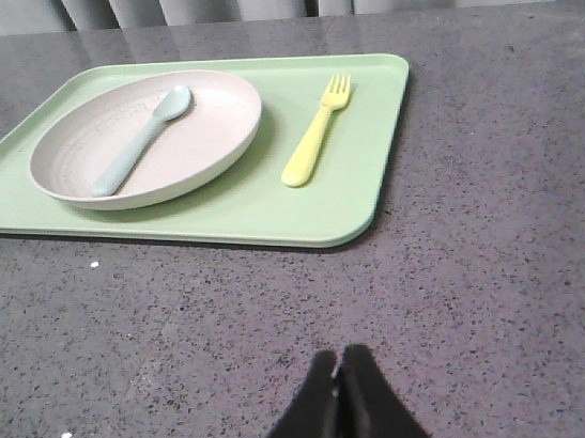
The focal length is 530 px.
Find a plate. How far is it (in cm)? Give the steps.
Pixel: (203, 143)
Opposite edges: (32, 180), (261, 104)
Span in pixels = √((261 − 32)² + (180 − 104)²) = 241 px
True span ≈ 19.1 cm
Distance = focal length × true span ÷ span in pixels = 530 × 19.1 ÷ 241 = 42.0 cm
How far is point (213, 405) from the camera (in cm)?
27.9
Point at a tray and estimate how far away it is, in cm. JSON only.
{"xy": [243, 207], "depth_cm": 39.3}
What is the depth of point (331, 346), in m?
0.294
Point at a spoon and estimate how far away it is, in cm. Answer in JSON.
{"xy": [176, 102], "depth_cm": 51.1}
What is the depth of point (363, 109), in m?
0.472
